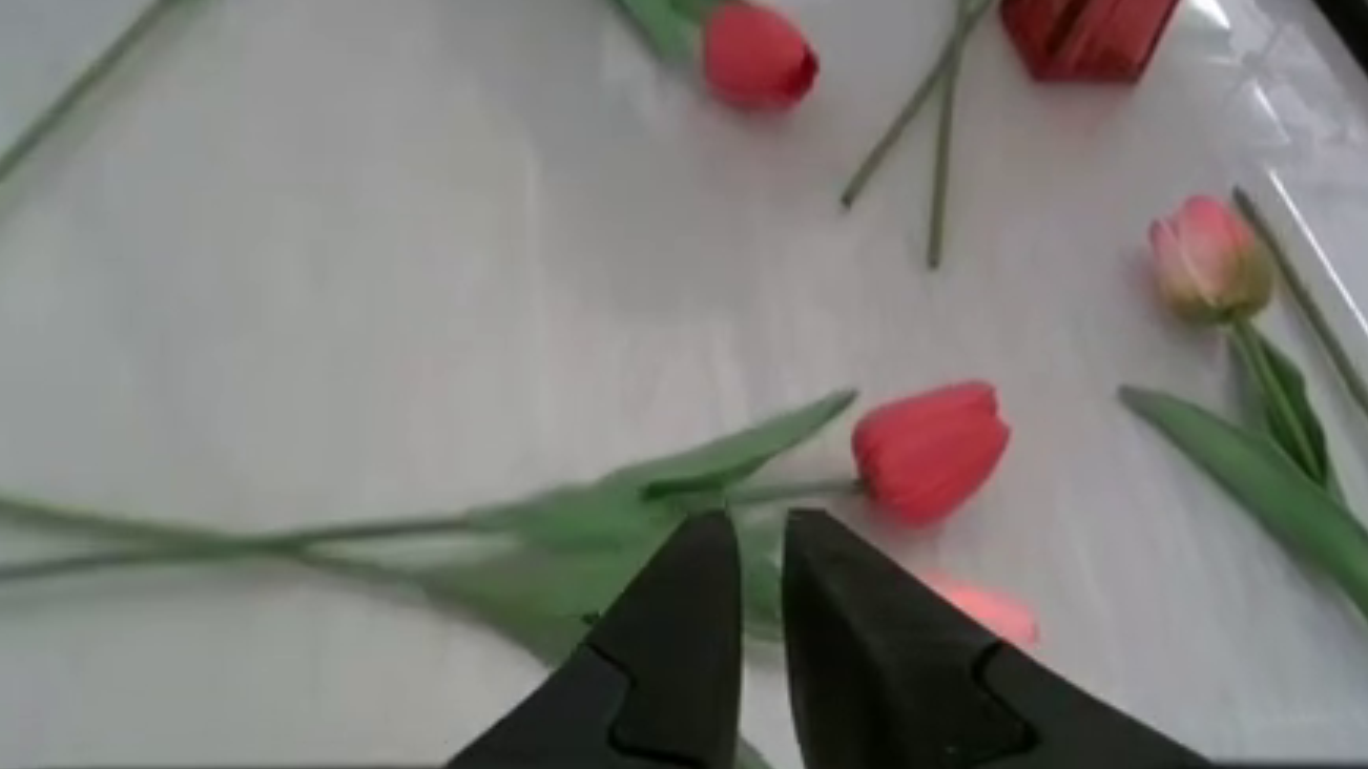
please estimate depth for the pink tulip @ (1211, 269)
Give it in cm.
35cm
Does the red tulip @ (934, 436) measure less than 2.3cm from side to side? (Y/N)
N
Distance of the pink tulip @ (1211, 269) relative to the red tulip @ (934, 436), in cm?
14cm
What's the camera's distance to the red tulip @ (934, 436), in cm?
28cm
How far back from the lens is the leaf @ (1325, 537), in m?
0.31m
